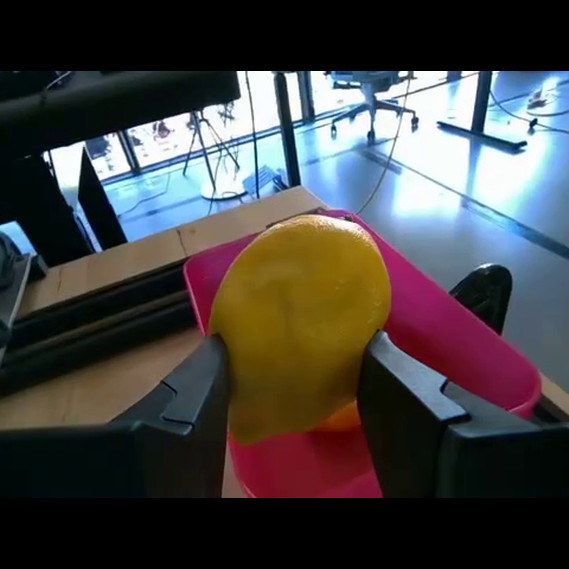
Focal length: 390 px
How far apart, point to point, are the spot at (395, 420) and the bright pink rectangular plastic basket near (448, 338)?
13.9 centimeters
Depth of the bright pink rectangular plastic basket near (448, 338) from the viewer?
20.2 centimeters
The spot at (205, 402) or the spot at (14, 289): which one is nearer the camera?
the spot at (205, 402)
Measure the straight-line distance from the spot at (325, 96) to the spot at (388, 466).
379.1 centimeters
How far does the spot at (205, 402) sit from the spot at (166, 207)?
257.3 centimeters
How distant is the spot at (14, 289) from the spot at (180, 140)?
309.4 centimeters
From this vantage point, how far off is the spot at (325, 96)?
344.6 centimeters
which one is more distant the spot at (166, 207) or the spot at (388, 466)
the spot at (166, 207)
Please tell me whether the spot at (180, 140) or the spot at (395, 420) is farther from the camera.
the spot at (180, 140)
